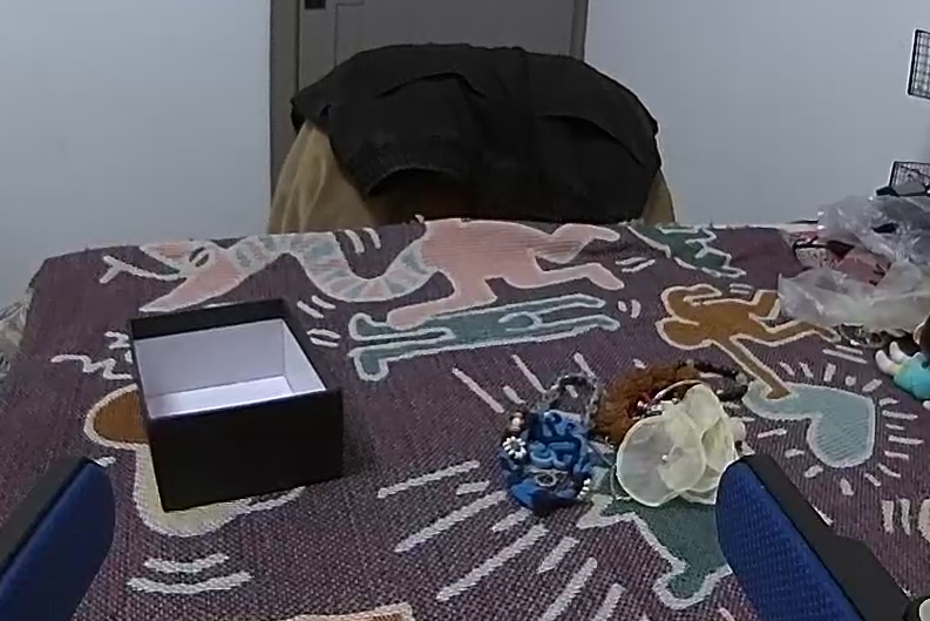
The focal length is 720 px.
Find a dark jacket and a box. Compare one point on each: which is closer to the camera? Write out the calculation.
Dark jacket: at (531, 134), depth ≈ 92.4 cm
Box: at (277, 404), depth ≈ 35.7 cm
Comparison: 35.7 < 92.4
Answer: box
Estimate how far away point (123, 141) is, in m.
1.77
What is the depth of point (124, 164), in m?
1.79
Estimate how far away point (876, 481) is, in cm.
37.6
